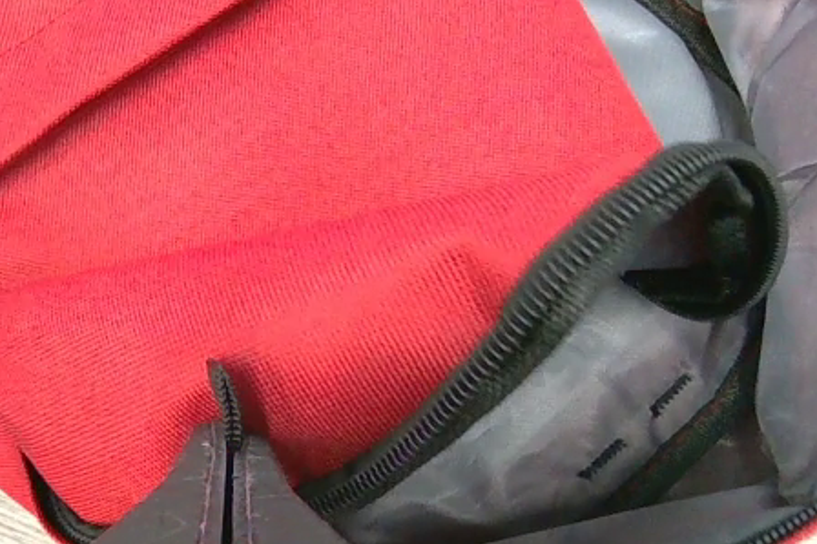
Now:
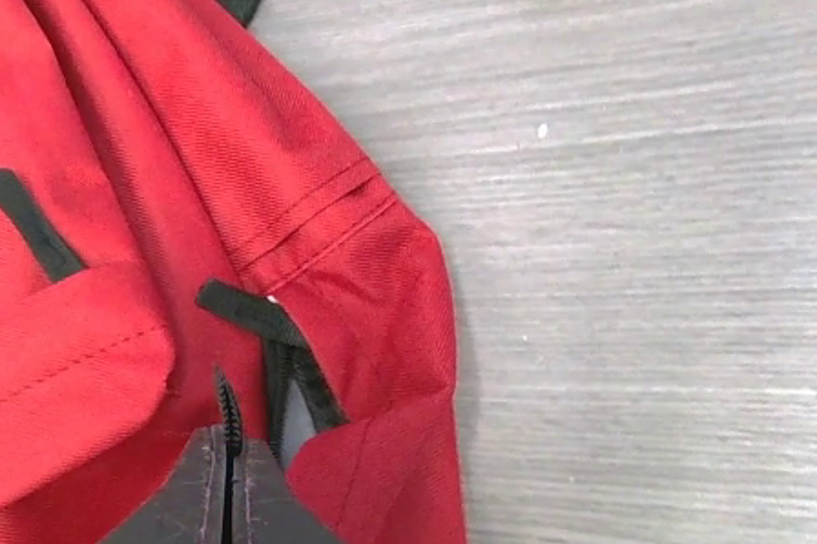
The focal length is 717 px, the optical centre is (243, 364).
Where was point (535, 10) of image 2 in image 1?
out of view
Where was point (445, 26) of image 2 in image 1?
out of view
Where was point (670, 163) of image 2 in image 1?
out of view
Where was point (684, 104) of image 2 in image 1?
out of view
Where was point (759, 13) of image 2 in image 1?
out of view
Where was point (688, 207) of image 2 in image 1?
out of view
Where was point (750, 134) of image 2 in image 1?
out of view
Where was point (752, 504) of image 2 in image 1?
out of view
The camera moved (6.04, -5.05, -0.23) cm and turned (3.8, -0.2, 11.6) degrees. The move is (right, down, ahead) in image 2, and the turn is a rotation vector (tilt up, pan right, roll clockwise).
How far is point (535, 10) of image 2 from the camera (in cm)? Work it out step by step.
Same point in image 1: out of view, so can't triangulate
Depth ≈ 25.2 cm
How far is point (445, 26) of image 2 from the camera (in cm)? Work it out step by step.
Same point in image 1: out of view, so can't triangulate
Depth ≈ 26.3 cm
